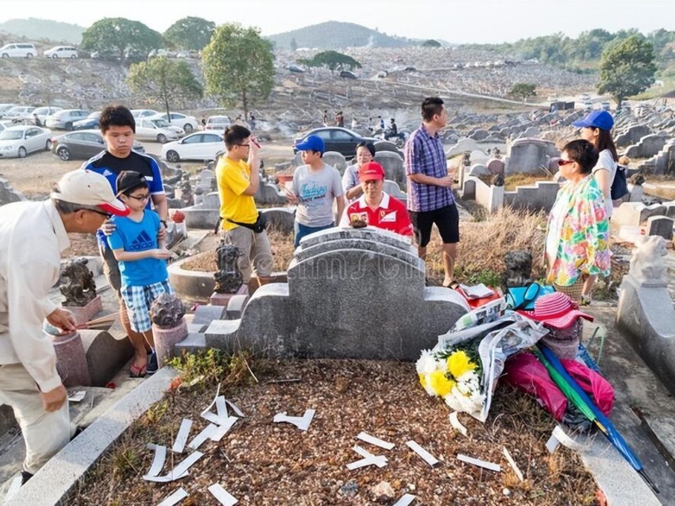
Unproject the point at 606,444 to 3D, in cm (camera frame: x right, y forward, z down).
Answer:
(162, 269, 116)

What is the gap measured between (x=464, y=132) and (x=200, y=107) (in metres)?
27.3

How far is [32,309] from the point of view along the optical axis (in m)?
2.36

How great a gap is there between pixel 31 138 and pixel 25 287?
23.3 meters

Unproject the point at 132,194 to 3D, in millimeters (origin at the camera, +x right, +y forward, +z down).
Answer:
(-1576, 3536, -449)

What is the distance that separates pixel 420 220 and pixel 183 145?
1763cm

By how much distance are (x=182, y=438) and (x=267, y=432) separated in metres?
0.54

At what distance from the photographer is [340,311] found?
354 cm

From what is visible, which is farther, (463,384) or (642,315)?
(642,315)

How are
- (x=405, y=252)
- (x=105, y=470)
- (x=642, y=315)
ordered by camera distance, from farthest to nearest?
1. (x=642, y=315)
2. (x=405, y=252)
3. (x=105, y=470)

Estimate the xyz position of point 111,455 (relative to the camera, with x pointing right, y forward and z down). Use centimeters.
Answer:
(-137, 278, 123)

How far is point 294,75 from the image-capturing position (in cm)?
5804

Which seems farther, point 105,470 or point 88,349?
point 88,349

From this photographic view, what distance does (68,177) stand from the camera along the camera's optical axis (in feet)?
8.31

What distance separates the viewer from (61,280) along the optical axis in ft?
18.9

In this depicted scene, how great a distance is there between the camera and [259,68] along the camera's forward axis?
1209 inches

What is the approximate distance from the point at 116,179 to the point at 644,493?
413 cm

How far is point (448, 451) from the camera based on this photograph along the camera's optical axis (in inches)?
107

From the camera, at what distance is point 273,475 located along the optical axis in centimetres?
260

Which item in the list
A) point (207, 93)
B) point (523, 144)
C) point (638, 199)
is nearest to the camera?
point (638, 199)

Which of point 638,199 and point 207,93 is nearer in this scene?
point 638,199

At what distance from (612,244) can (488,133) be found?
18.5 m

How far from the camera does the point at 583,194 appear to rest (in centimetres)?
373
